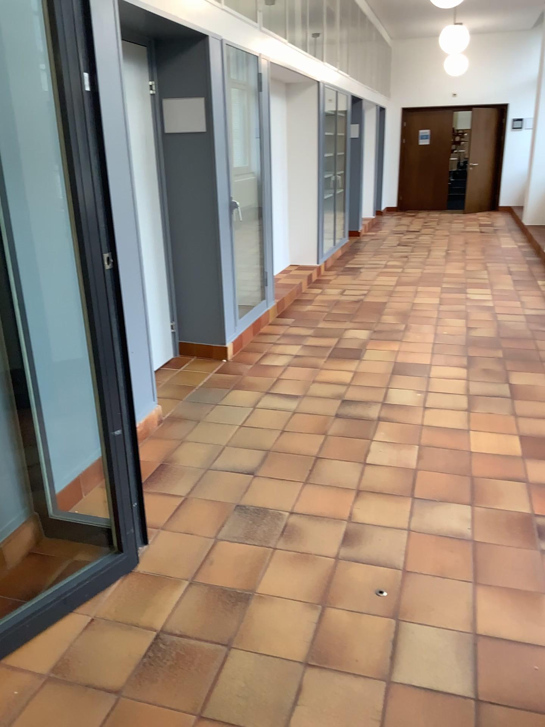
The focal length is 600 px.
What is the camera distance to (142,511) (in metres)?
2.57

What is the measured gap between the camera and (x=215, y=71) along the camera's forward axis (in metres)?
3.92

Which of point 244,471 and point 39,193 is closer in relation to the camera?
point 39,193

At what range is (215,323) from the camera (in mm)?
4438

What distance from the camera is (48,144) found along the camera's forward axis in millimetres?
2240

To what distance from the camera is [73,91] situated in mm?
1753

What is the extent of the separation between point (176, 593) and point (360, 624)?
653 millimetres

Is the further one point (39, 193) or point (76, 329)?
point (76, 329)

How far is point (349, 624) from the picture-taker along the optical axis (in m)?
1.98

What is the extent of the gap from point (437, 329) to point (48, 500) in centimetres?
345

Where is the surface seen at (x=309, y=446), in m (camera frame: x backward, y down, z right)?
(-3.19, 0.48, 0.20)

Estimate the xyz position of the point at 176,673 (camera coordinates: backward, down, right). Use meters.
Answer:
(-1.82, 0.96, -0.29)

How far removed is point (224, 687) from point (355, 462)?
1.42 metres

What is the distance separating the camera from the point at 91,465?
2830mm

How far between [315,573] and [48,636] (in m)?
0.93

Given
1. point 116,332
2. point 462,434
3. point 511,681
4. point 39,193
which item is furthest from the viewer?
point 462,434

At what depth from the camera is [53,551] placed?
241cm

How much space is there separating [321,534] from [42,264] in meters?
1.57

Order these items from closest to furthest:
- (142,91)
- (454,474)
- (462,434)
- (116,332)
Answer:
(116,332) → (454,474) → (462,434) → (142,91)

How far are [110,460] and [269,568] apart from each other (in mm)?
720

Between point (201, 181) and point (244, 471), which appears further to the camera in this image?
point (201, 181)

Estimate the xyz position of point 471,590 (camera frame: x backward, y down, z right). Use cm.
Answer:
(-211, 82, 70)

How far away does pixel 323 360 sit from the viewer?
14.4 feet
